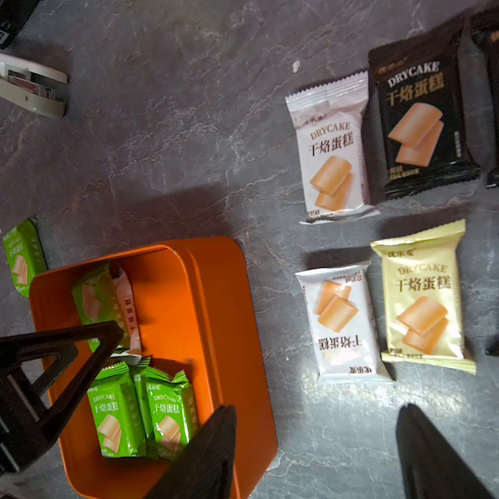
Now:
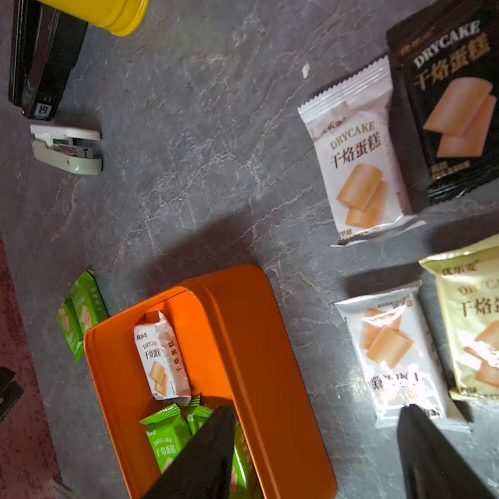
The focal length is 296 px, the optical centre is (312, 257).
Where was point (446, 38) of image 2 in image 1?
[414, 69]
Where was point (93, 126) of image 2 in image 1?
[60, 67]
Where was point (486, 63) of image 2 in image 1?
[440, 96]
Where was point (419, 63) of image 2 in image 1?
[391, 84]
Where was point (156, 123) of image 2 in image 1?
[136, 80]
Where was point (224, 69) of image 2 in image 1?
[217, 45]
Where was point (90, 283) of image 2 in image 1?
[31, 232]
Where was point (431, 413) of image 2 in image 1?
[366, 371]
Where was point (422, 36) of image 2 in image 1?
[396, 63]
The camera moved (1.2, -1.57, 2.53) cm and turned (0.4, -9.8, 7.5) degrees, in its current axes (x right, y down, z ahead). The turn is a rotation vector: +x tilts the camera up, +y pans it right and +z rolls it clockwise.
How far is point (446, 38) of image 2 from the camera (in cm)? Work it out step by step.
Same point in image 1: (414, 69)
Lens distortion: small, but non-square pixels can throw off triangulation
Depth by eye: about 13.2 cm
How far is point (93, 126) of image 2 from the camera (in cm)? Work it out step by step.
Same point in image 1: (60, 67)
Lens distortion: small, but non-square pixels can throw off triangulation
Depth by eye: about 32.3 cm
